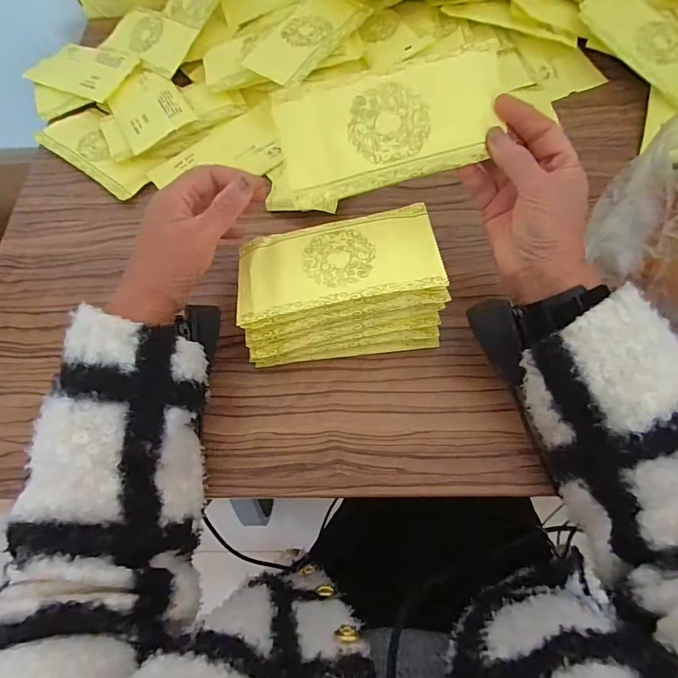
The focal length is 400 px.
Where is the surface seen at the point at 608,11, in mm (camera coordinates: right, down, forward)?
(324, -394, 486)

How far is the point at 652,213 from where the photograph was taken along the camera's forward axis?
33.9cm

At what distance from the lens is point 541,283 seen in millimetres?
302

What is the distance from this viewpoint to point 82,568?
0.26m

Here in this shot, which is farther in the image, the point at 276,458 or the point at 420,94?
the point at 276,458

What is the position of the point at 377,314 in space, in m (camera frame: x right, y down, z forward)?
(0.033, -0.021, 0.342)

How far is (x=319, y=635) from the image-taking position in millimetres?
292

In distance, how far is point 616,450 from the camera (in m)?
0.26

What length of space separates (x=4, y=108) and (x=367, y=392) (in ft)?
5.66

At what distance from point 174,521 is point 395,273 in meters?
0.25

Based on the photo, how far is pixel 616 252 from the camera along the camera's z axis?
0.36m

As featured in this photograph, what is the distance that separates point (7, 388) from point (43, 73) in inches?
17.72

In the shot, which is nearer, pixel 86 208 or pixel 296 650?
pixel 296 650

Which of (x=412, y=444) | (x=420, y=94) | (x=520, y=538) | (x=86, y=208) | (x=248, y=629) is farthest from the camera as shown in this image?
(x=86, y=208)

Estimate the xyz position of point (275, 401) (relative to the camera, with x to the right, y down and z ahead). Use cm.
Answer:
(-5.8, 5.8, 37.1)

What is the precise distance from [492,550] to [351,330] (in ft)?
0.93

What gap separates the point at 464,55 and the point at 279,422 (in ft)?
1.07

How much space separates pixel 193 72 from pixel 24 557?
574mm

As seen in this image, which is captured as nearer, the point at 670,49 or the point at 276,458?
the point at 276,458

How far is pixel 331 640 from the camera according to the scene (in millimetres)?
283

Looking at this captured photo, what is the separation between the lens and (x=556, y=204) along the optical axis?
292 mm

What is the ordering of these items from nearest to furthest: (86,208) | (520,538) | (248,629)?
(248,629) < (520,538) < (86,208)

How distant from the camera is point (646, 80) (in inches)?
18.77
